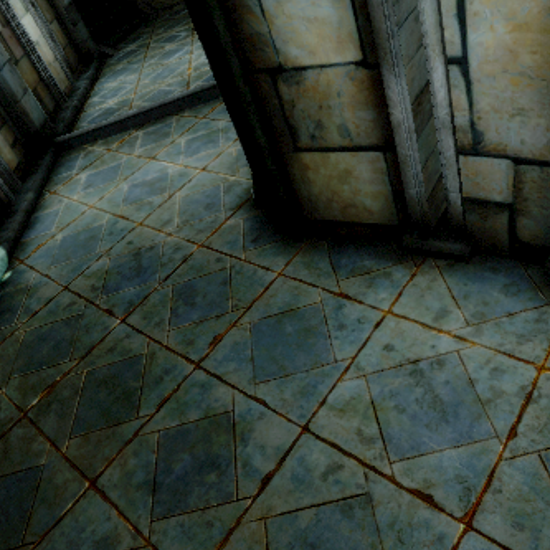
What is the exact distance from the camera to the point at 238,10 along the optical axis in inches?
120

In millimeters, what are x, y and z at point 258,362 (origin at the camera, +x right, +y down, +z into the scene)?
(-113, 557, 3535)

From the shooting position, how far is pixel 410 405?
3.00 m

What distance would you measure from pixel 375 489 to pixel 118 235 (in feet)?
11.6

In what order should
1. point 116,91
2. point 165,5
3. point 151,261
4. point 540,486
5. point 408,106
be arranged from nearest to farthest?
point 540,486 < point 408,106 < point 151,261 < point 116,91 < point 165,5

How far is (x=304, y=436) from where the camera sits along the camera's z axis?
3.06 m

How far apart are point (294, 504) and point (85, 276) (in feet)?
9.82

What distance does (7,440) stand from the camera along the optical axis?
3.72 metres

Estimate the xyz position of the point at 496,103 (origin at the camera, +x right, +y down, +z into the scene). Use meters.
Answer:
(1.17, -0.92, 2.76)

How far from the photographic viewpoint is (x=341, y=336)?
137 inches

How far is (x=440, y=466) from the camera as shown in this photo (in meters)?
2.73

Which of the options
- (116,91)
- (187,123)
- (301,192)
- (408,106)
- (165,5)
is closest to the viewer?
(408,106)

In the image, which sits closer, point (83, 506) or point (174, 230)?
point (83, 506)

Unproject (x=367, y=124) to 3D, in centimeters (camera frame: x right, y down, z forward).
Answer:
(58, -96, 328)

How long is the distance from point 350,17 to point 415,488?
246cm

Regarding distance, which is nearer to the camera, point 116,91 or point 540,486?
point 540,486

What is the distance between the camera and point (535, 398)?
2.82m

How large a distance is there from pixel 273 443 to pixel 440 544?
983 mm

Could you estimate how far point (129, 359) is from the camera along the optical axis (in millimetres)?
3920

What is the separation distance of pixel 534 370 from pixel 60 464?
9.44 ft

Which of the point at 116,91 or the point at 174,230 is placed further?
the point at 116,91

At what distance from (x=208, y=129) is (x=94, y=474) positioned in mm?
4265

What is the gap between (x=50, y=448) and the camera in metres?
3.56
